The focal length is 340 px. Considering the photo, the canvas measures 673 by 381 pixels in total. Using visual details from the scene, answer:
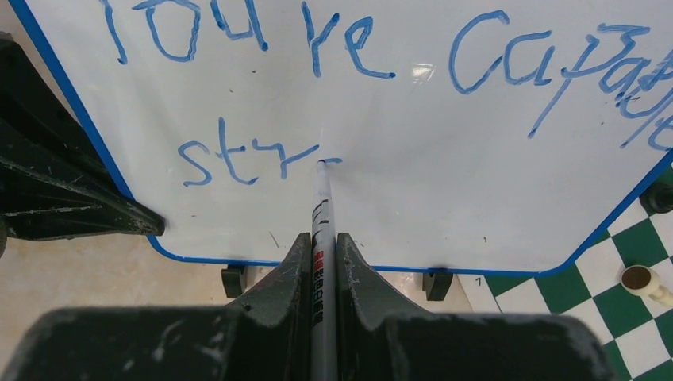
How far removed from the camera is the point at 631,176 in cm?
18.4

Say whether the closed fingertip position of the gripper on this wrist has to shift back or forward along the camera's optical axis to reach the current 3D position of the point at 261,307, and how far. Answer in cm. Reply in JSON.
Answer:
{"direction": "back", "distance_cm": 7.9}

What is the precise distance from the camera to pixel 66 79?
151mm

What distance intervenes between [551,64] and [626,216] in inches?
8.60

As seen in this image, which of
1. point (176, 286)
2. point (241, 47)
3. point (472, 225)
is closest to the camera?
point (241, 47)

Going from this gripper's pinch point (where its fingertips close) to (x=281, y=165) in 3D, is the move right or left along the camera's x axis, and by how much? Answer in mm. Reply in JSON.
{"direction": "left", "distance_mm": 26}

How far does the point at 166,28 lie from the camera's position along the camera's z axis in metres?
0.134

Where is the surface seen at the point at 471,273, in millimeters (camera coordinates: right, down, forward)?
(101, 60, 257)

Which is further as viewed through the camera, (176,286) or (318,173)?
(176,286)

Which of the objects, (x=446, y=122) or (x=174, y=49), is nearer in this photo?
(x=174, y=49)

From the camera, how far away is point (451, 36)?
135 mm

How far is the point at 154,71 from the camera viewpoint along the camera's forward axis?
0.483 ft

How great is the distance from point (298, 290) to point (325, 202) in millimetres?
76

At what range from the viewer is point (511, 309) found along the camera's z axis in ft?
0.908

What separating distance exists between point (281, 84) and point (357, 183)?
70mm

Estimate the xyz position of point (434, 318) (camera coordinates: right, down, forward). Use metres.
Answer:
(0.010, 0.013, 0.034)

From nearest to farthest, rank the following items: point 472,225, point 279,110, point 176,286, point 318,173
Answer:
1. point 279,110
2. point 318,173
3. point 472,225
4. point 176,286

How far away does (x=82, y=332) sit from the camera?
33 millimetres

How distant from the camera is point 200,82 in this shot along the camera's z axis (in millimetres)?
151

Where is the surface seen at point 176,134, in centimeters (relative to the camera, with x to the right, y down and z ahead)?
(-8.0, -2.9, 17.2)

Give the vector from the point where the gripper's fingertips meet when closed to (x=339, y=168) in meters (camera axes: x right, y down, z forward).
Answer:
(0.005, -0.034, 0.038)

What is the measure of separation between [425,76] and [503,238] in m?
0.133

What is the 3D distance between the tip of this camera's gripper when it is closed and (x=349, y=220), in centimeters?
6.9

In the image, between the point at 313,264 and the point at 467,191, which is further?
the point at 467,191

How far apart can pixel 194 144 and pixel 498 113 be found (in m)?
0.150

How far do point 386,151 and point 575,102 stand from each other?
8.8 centimetres

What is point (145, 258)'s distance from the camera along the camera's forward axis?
10.68 inches
